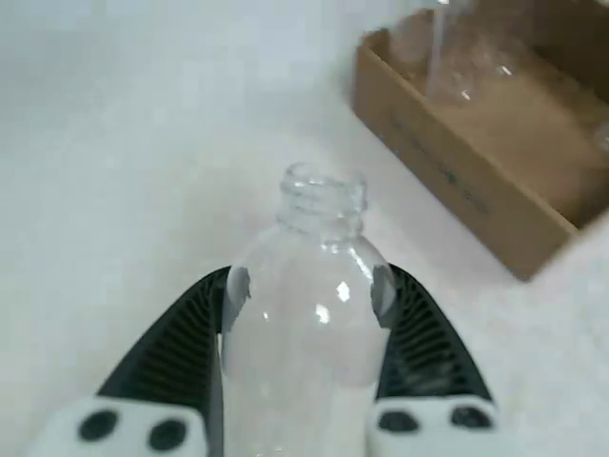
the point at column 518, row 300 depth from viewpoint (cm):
26.9
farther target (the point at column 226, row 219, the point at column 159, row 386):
point at column 226, row 219
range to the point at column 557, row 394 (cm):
23.8
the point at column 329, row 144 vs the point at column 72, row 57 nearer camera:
point at column 329, row 144
